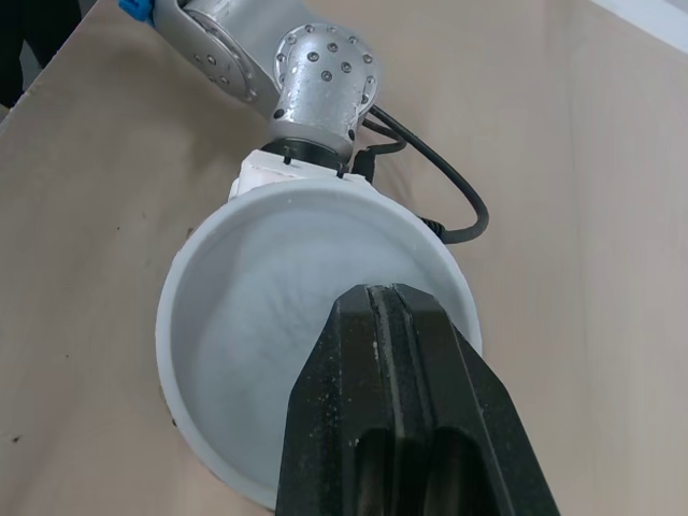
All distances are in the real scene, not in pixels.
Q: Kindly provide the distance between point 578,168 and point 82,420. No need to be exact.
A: 39 centimetres.
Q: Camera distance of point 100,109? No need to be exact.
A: 24 centimetres.
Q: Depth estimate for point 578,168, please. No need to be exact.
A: 36 centimetres.
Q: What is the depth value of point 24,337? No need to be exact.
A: 18 centimetres.
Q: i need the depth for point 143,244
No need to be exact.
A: 22 centimetres.
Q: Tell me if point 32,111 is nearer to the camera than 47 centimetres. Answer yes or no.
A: Yes.
